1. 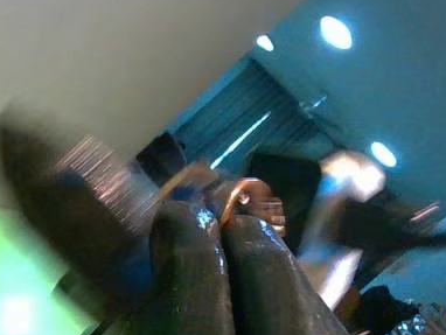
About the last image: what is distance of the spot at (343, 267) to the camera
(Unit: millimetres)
177 mm
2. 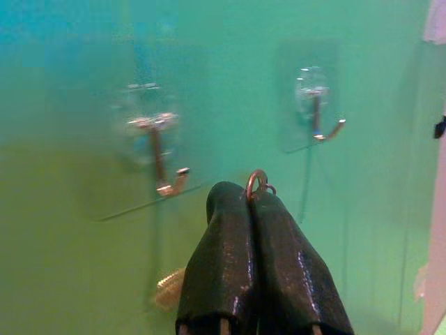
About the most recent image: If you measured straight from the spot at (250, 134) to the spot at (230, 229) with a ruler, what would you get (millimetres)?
84 mm
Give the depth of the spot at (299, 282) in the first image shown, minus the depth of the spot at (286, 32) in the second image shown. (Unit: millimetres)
-82 mm
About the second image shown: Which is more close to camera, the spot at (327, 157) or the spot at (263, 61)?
the spot at (263, 61)
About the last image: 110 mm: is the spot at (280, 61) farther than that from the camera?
yep
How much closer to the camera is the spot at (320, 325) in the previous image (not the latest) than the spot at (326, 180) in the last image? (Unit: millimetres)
130 mm
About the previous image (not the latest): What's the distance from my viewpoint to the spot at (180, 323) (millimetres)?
61 mm
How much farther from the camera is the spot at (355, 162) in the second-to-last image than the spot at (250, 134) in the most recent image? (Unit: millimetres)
35 mm
